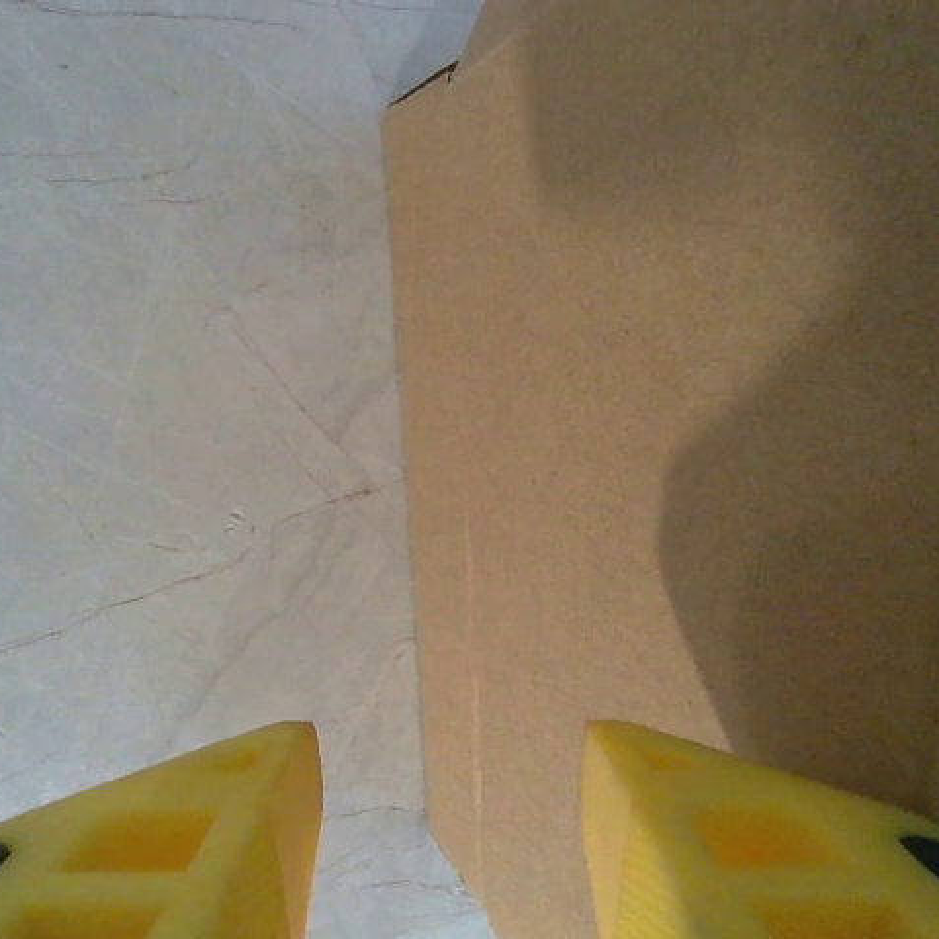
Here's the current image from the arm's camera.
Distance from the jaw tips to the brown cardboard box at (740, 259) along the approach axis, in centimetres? 1.6 centimetres more.
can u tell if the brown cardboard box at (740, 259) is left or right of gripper From what I can see, right.
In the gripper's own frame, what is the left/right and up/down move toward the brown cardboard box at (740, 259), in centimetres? It's 3.1 centimetres to the right and 5.7 centimetres up.
